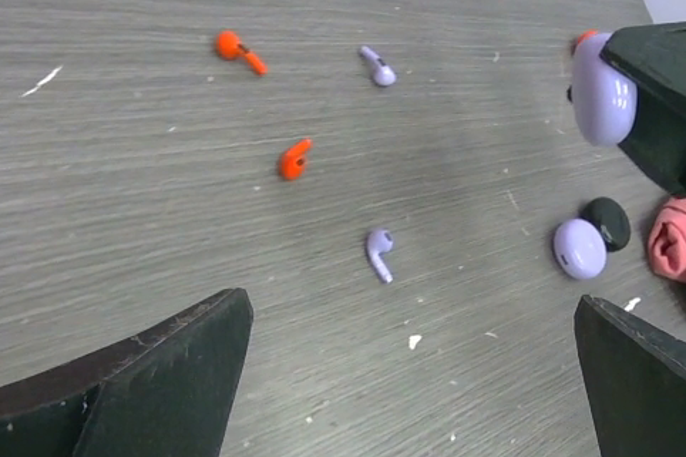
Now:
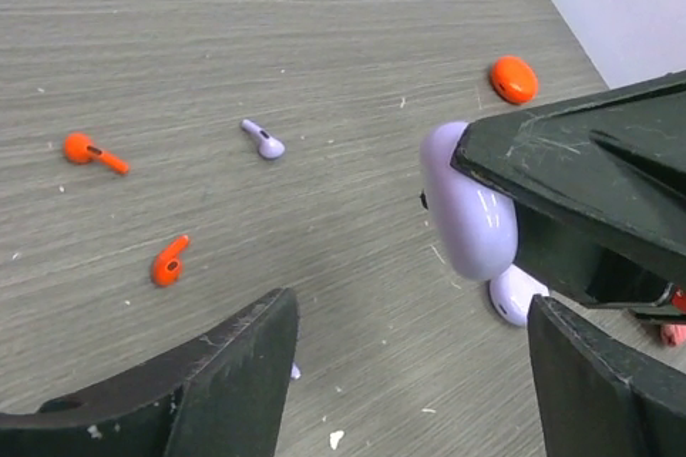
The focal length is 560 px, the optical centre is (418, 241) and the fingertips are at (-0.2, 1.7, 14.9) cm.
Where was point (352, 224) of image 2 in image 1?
[443, 158]
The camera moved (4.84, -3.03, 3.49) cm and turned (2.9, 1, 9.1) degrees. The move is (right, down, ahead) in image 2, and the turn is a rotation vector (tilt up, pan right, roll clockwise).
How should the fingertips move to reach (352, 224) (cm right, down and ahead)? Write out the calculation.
In image 1: (443, 158)
Lens distortion: small
With the camera's turn undone = (443, 158) rotated by (-2.9, -1, -9.1) degrees = (422, 185)
Parallax in x = 422 − 352 = 70 px
Pixels from centre = 422 − 418 = 4 px
Depth = (focal length × move right − pixels from centre × move ahead) / parallax = (560 × 4.84 − 4 × 3.49) / 70 = (2710.4 − 13.96) / 70 = 2696.44 / 70 = 38.5 cm
Right of the camera = (x − centre x) × depth / focal length = (352 − 418) × 38.5 / 560 = -4.5 cm
Down from the camera = (y − centre y) × depth / focal length = (224 − 241) × 38.5 / 560 = -1.2 cm
Offset = (right, down, depth) − fingertips = (-4.5, -1.2, 38.5) − (-0.2, 1.7, 14.9) = (-4.3, -2.9, 23.6) cm
Between the fingers? no
